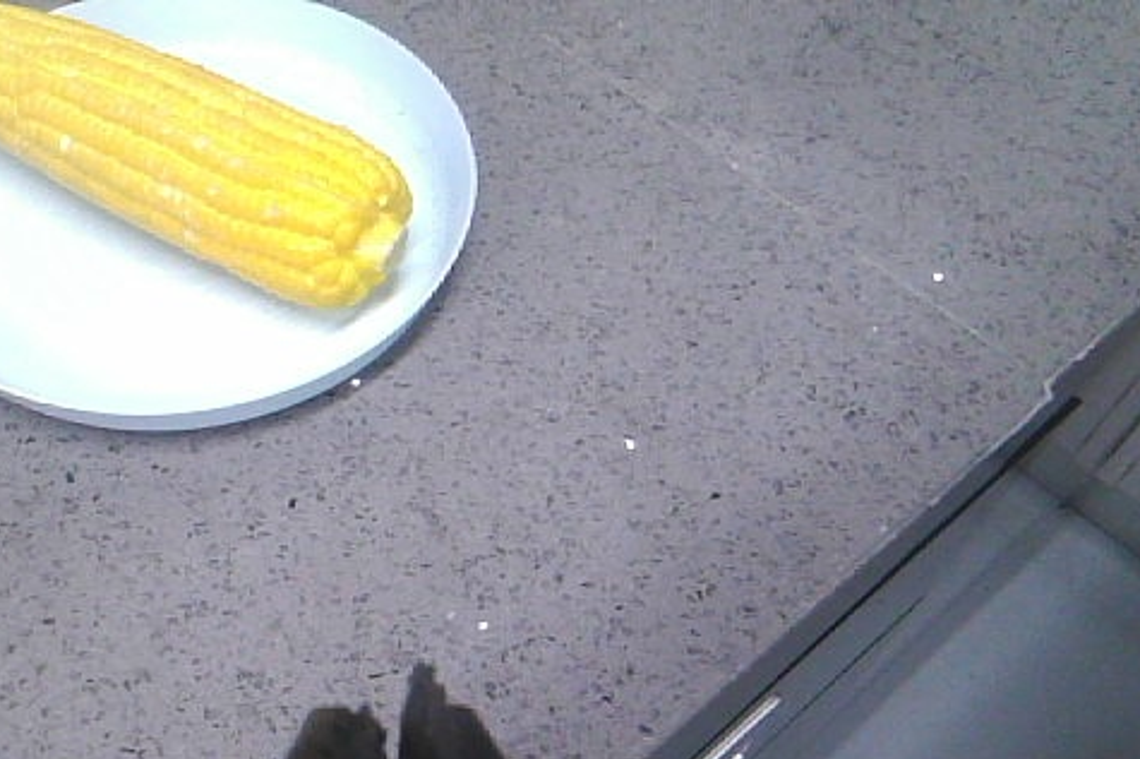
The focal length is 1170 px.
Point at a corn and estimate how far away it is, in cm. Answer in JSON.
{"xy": [274, 193], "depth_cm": 32.0}
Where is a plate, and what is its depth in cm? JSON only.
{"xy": [82, 318], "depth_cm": 35.1}
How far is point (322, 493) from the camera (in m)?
0.322
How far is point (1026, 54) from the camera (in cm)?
42.2
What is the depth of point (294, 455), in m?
0.329
